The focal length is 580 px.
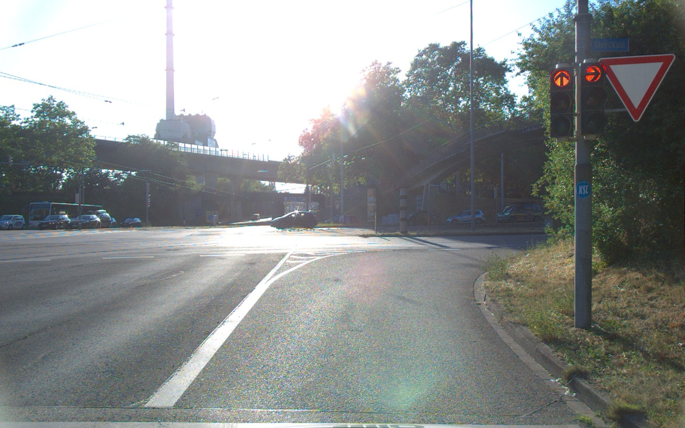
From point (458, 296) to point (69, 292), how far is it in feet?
23.6

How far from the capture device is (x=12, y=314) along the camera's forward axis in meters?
8.51

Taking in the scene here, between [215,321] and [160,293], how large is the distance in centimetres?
299

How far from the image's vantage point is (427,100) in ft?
239

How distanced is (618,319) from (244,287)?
6838 millimetres

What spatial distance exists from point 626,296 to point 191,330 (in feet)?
19.9

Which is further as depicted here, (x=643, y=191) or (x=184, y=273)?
(x=184, y=273)

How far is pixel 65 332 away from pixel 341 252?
13.7m

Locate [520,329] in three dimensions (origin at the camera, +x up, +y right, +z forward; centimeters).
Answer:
(-141, 215, 717)

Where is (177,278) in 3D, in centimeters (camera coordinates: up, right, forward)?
(-145, -385, 1302)

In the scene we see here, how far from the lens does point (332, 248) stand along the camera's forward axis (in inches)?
890

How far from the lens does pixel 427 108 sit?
7240 centimetres

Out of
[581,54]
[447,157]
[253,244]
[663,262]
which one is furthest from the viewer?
[447,157]

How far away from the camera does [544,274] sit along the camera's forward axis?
11371mm

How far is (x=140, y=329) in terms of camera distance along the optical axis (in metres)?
7.39

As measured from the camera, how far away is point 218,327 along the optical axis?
7.60m

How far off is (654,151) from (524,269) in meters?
3.98

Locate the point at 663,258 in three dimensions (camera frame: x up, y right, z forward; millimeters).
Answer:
(-756, 5217, 9547)

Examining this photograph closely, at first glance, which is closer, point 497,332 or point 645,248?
point 497,332

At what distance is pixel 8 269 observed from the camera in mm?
14636

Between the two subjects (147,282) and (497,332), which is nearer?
(497,332)

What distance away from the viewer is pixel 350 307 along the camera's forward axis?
9095 mm

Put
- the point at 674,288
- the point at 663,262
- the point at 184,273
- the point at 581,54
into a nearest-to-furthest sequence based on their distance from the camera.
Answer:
the point at 581,54
the point at 674,288
the point at 663,262
the point at 184,273
